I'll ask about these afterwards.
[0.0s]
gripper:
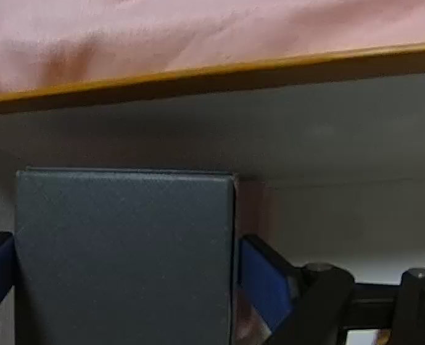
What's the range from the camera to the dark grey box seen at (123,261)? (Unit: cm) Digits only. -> 11.9
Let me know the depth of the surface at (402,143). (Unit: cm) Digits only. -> 16.7
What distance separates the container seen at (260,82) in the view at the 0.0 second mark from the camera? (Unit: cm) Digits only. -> 12.6
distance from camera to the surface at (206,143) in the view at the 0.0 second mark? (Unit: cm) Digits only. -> 17.4
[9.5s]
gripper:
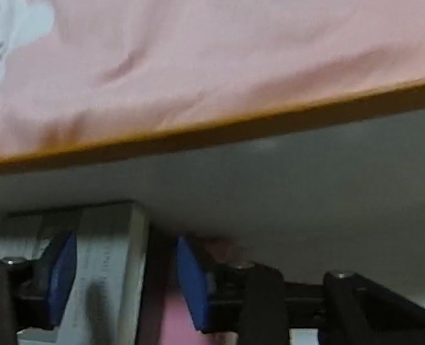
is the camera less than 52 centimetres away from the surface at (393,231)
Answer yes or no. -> yes
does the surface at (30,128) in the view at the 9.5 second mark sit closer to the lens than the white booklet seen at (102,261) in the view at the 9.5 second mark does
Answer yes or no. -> no
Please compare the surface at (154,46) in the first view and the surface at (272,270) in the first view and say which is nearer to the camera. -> surface at (272,270) in the first view
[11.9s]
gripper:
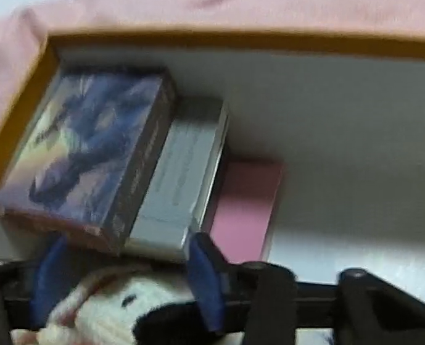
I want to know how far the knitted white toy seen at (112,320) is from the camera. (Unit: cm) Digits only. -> 20.0
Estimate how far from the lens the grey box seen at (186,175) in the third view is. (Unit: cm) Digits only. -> 21.3
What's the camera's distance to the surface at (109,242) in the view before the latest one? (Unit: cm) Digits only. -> 19.6
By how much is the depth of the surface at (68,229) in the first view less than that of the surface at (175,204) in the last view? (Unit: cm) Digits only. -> 8.7
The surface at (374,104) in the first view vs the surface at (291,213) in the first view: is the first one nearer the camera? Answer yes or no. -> yes
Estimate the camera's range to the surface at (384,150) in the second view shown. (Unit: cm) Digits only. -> 15.3
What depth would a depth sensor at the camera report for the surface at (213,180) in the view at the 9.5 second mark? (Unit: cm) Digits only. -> 17.6
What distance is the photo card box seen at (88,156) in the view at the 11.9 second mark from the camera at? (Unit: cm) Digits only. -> 19.7
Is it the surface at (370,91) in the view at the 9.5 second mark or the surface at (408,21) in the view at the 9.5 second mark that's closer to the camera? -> surface at (370,91) in the view at the 9.5 second mark
